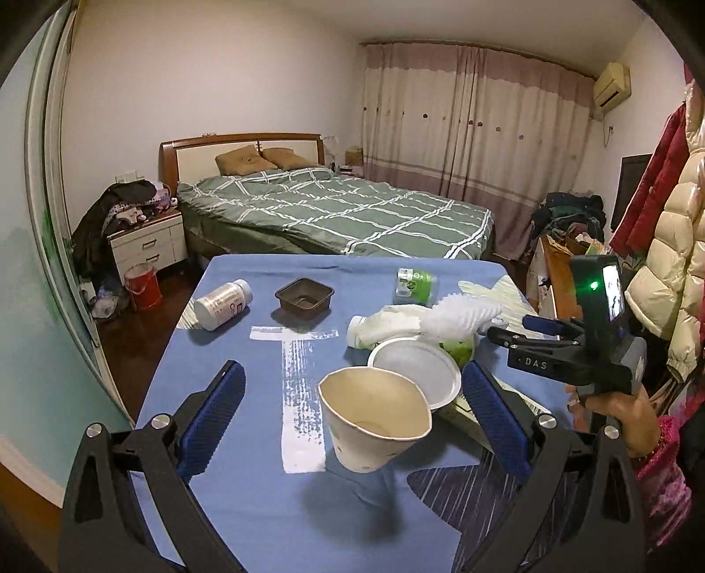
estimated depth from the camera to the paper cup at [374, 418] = 21.0 centimeters
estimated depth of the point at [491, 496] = 17.1 centimeters
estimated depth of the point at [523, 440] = 6.2 centimeters
